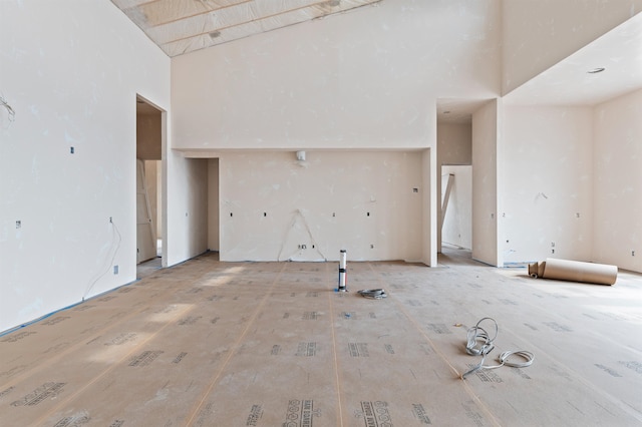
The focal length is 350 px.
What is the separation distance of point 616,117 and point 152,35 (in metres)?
9.13

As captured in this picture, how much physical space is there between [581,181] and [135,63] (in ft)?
30.1

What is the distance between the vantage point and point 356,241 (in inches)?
315

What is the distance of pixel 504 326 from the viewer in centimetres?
367

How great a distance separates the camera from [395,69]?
284 inches

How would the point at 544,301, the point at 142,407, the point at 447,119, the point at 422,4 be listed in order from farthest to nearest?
the point at 447,119
the point at 422,4
the point at 544,301
the point at 142,407

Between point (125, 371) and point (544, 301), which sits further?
point (544, 301)

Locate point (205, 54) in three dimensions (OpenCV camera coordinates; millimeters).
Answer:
(-2425, -3327, 7324)

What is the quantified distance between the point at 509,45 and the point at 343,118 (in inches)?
136

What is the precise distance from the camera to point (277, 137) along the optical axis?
288 inches

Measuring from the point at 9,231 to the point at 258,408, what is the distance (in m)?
3.24

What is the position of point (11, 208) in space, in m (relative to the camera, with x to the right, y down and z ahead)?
(-3.13, -0.05, 3.54)

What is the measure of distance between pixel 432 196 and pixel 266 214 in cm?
367

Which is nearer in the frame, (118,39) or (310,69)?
(118,39)

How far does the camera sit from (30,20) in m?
3.78

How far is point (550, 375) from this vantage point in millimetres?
2586

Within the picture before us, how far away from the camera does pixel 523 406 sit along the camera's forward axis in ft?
7.14

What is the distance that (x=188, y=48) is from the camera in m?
7.12

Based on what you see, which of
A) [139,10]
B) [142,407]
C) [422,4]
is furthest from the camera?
[422,4]

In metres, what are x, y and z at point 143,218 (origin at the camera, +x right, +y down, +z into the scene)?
(-4.15, 0.11, 8.21)

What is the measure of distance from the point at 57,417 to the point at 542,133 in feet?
29.4

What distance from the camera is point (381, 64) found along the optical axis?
7223 mm

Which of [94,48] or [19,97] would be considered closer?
[19,97]
